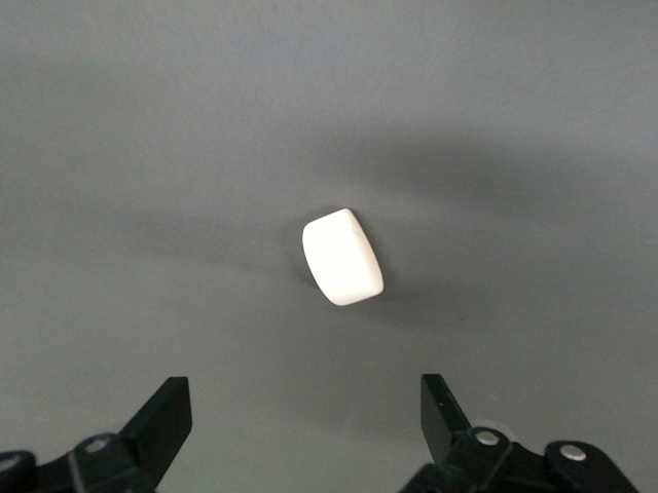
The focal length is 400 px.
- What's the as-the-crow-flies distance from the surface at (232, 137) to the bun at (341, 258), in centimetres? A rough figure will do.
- 10 centimetres.
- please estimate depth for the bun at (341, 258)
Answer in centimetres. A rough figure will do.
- 25 centimetres.
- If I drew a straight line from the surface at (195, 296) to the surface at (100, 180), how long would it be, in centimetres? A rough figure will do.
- 11 centimetres.
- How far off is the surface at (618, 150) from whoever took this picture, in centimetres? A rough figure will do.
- 23 centimetres.
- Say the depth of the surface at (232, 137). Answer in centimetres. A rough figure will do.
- 25 centimetres.
